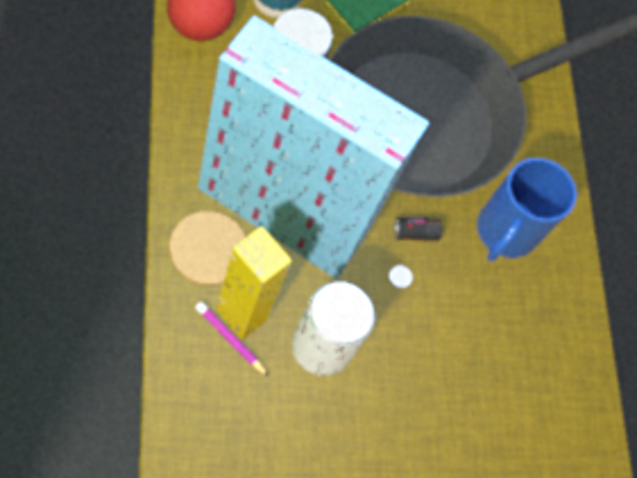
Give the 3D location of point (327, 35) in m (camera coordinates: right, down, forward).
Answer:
(0.010, -0.224, 1.214)

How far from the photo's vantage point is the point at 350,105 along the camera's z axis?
1.002 meters

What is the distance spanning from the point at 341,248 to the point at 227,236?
0.141 metres

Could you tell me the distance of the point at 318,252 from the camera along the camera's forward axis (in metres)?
1.221

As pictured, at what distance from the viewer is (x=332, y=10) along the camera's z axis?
136.6 centimetres

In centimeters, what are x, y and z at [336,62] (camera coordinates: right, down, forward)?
(2.2, -21.0, 131.6)

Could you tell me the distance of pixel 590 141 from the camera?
2349mm

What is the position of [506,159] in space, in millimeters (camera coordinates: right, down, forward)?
(213, -92, 1300)

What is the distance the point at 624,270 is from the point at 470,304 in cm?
106.7

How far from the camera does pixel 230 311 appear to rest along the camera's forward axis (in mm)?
1173

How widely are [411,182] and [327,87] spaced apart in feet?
1.073

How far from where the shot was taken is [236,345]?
1.194 meters

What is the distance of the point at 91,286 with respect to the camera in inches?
80.71

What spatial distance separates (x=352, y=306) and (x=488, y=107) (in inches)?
14.92

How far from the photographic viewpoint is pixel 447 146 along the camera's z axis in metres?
1.335

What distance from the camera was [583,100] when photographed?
2384 millimetres
